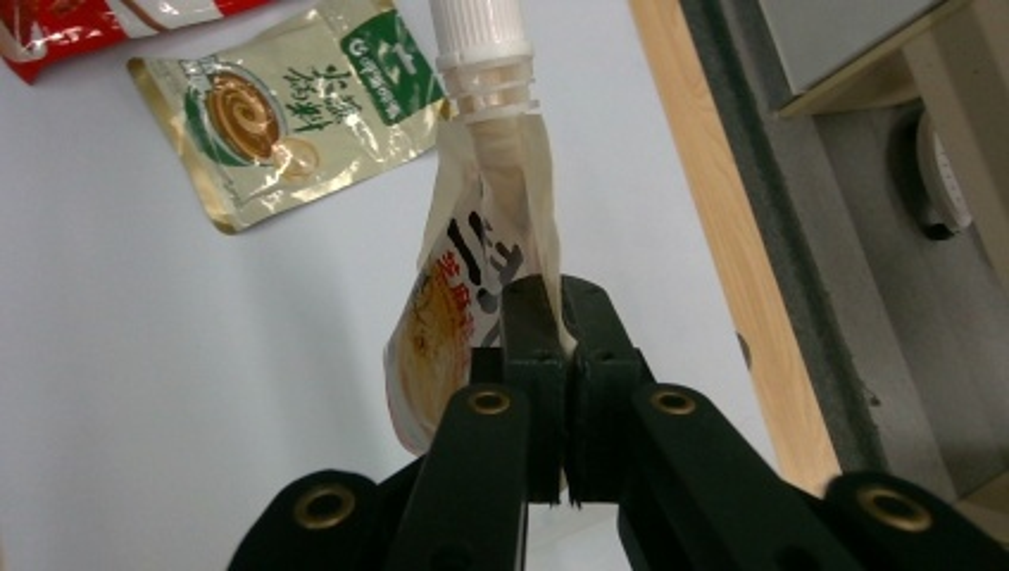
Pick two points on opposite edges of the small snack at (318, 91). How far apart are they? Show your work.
Physical size ≈ 17.2 cm
Edges: (178, 149), (418, 50)
Size in pixels = sqrt((418 - 178)^2 + (149 - 50)^2) = 260 px
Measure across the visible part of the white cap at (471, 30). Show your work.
Physical size ≈ 1.6 cm
Edges: (439, 35), (522, 24)
Size in pixels = sqrt((522 - 439)^2 + (35 - 24)^2) = 84 px
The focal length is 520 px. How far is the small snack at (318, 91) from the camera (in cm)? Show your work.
Distance from the camera = focal length * physical size / size in pixels = 520 * 17.2 / 260 = 34.4 cm
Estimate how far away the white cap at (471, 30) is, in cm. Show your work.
Distance from the camera = focal length * physical size / size in pixels = 520 * 1.6 / 84 = 9.9 cm
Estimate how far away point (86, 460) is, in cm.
27.2
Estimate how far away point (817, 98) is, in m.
1.381
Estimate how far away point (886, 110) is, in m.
1.634
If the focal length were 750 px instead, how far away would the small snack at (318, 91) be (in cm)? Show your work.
Distance from the camera = focal length * physical size / size in pixels = 750 * 17.2 / 260 = 49.6 cm
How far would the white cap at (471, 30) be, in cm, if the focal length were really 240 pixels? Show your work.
Distance from the camera = focal length * physical size / size in pixels = 240 * 1.6 / 84 = 4.6 cm
